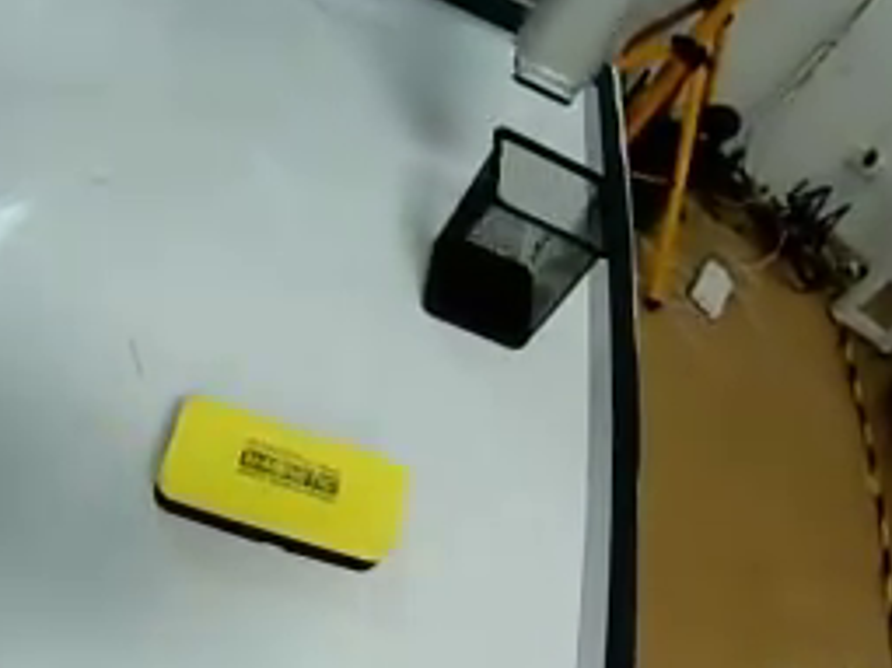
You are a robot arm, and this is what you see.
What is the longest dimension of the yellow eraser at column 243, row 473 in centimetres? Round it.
11
